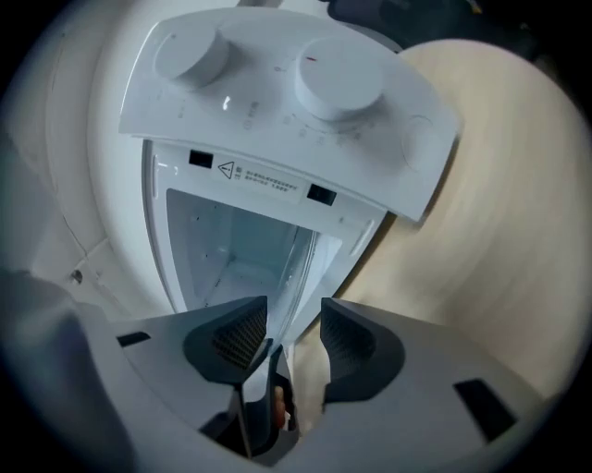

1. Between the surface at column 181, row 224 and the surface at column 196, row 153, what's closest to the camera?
I'd say the surface at column 196, row 153.
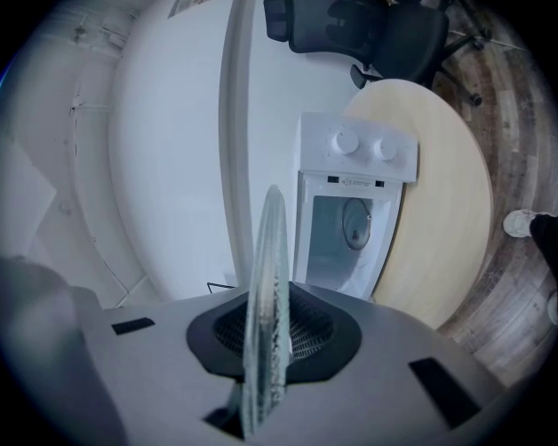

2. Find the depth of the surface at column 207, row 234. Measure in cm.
About 105.5 cm.
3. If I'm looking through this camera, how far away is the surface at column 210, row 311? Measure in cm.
It's 6.2 cm away.
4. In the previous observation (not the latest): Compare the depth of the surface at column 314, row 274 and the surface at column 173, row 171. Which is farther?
That would be the surface at column 314, row 274.
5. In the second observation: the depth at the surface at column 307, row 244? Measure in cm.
It's about 27.9 cm away.
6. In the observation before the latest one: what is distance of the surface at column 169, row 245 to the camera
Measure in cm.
It's roughly 12.9 cm from the lens.
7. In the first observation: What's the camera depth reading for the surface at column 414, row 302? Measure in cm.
I'd say 8.3 cm.
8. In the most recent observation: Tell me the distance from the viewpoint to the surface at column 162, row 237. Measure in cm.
112.1 cm or so.
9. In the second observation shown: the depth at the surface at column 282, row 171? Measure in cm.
Roughly 94.2 cm from the viewpoint.
